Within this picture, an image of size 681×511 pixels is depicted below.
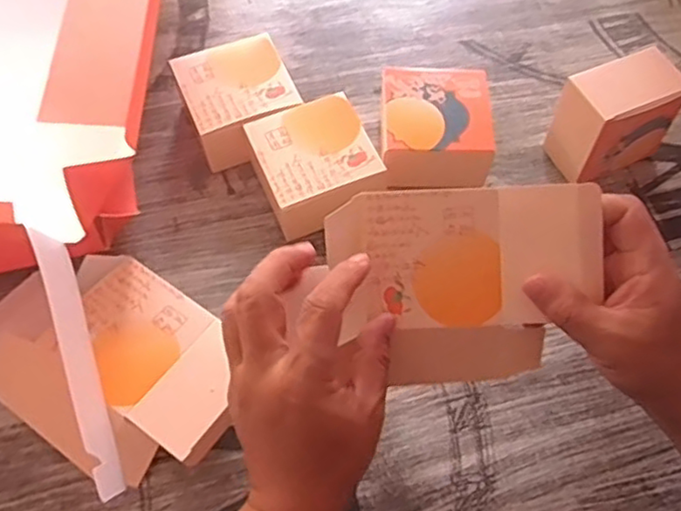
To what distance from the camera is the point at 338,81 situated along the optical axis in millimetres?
608

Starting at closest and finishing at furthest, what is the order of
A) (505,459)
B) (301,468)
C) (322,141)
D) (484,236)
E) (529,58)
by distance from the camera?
(301,468)
(484,236)
(505,459)
(322,141)
(529,58)

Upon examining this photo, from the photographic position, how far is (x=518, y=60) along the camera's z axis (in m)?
0.615

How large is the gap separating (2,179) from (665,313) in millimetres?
419

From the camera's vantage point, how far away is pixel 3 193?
0.437m

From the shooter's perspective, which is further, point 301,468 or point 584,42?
point 584,42

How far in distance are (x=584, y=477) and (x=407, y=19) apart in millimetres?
450

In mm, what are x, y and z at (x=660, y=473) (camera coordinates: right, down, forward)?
(220, 150, 431)

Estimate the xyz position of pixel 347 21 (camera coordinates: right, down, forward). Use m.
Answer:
(0.007, -0.230, 0.642)

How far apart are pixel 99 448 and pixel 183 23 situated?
426 mm

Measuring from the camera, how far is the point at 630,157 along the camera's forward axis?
21.24 inches

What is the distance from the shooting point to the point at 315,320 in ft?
1.146

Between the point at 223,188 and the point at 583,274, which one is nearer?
the point at 583,274

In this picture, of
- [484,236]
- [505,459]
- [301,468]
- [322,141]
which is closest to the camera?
[301,468]

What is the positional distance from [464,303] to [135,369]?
8.63 inches

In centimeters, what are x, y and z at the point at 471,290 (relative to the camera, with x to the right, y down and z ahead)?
(8.1, 2.2, 39.9)

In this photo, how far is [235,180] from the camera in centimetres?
55.6

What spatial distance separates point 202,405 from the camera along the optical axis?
43.0cm

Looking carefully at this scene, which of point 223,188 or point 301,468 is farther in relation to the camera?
point 223,188

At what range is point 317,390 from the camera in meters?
0.342

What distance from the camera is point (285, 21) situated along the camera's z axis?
0.642 meters

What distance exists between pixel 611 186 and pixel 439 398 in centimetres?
24.6

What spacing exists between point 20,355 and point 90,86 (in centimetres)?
19.1
